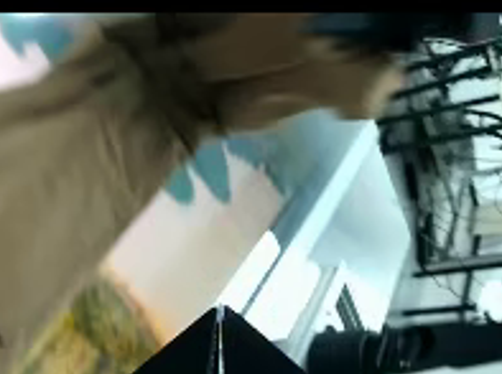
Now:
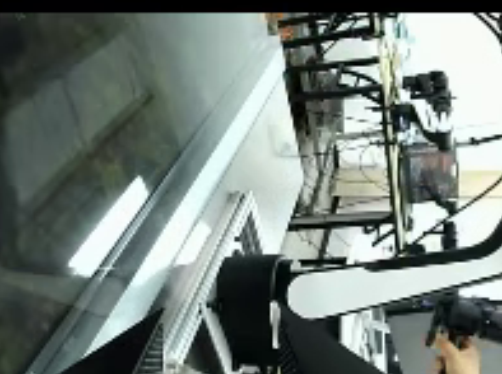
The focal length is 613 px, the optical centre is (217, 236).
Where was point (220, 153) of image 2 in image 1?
[307, 232]
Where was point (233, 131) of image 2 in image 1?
[321, 207]
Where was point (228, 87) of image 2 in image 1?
[313, 167]
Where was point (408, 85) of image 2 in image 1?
out of view
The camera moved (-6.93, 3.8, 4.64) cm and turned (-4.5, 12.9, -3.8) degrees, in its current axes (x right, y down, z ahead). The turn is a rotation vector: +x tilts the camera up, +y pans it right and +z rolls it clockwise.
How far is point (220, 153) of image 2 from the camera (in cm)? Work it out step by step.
Same point in image 1: (307, 232)
Lens distortion: small
Without the rotation = (307, 232) rotated by (4.5, -12.9, 3.8) degrees = (170, 185)
Parallax in x = 170 - 220 = -50 px
Pixels from centre = 170 - 217 = -47 px
Depth = (focal length * move right - pixels from centre * move ahead) / parallax = (613 * (-6.93) - (-47) * 4.64) / (-50) = (-4248.09 - (-218.08)) / (-50) = -4030.01 / (-50) = 80.6 cm
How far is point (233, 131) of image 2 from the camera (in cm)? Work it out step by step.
Same point in image 1: (321, 207)
Lens distortion: small
Without the rotation = (321, 207) rotated by (4.5, -12.9, 3.8) degrees = (185, 161)
Parallax in x = 185 - 233 = -48 px
Pixels from centre = 185 - 217 = -32 px
Depth = (focal length * move right - pixels from centre * move ahead) / parallax = (613 * (-6.93) - (-32) * 4.64) / (-48) = (-4248.09 - (-148.48)) / (-48) = -4099.61 / (-48) = 85.4 cm
